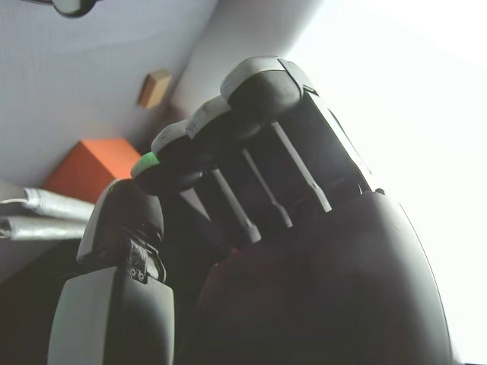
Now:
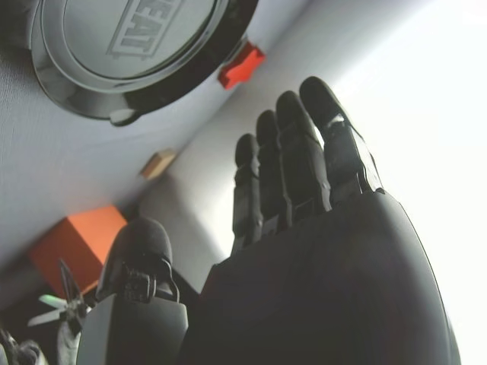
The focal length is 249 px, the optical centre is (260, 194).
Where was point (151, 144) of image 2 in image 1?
[138, 61]
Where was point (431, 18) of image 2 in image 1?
out of view
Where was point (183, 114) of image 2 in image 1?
[167, 16]
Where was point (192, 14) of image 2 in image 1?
out of view
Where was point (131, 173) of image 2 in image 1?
[127, 102]
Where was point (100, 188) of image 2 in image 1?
[96, 119]
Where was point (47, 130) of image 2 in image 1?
out of view
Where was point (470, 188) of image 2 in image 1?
out of view
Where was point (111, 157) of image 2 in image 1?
[93, 78]
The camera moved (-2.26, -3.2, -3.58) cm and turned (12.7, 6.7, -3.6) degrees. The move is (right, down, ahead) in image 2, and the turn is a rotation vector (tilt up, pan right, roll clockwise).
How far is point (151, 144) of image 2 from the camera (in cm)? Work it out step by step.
Same point in image 1: (138, 61)
Lens distortion: small
With the camera's turn undone = (138, 61) rotated by (-12.7, -6.7, 3.6) degrees = (120, 112)
Parallax in y = 112 - 144 = -32 px
Pixels from centre = 112 - 194 = -82 px
Depth = (focal length * move down - pixels from centre * move ahead) / parallax = (249 * (-3.2) - (-82) * (-3.58)) / (-32) = (-796.8 - 293.56) / (-32) = -1090.36 / (-32) = 34.1 cm
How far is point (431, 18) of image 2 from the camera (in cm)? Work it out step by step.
Same point in image 1: out of view, so can't triangulate
Depth by eye: about 28.2 cm
